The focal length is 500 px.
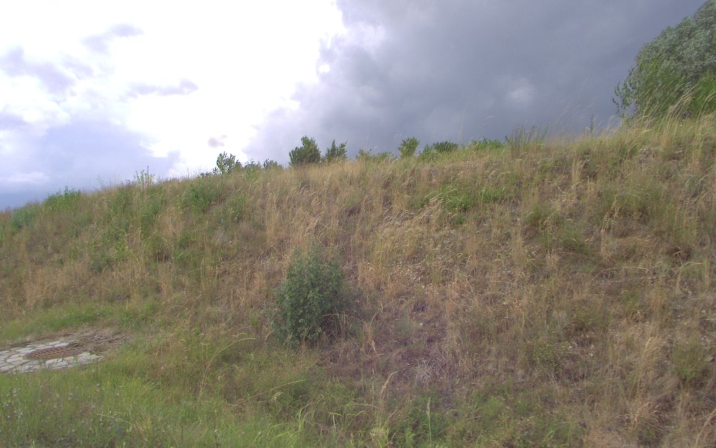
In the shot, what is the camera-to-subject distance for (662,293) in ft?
17.7

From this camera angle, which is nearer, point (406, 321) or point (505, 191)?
point (406, 321)

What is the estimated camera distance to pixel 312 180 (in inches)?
430

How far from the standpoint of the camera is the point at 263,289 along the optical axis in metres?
7.92

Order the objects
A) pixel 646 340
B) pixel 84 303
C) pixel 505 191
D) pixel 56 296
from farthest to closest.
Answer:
pixel 56 296
pixel 84 303
pixel 505 191
pixel 646 340

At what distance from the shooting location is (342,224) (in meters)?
8.99

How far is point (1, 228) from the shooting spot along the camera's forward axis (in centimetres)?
1758

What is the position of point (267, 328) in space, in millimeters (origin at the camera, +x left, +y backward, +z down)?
(1271, -6922, 1410)

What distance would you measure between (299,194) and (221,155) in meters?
58.9

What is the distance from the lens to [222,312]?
7.76 meters

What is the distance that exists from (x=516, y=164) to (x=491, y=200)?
1027 mm

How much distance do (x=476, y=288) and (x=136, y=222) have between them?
355 inches

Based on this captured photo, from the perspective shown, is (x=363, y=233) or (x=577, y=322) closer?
(x=577, y=322)

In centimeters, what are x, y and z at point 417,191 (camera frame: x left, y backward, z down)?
(-107, -907, -55)

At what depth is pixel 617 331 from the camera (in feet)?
17.4

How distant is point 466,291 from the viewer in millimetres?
6453

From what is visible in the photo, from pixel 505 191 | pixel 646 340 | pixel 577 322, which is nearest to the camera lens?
pixel 646 340

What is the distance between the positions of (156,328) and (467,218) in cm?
509

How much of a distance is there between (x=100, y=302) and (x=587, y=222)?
27.4ft

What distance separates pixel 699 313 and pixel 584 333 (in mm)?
1101

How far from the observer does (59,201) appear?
1697 centimetres

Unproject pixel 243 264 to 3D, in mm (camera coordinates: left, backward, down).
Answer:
(2052, -8893, 699)

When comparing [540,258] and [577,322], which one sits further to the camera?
[540,258]
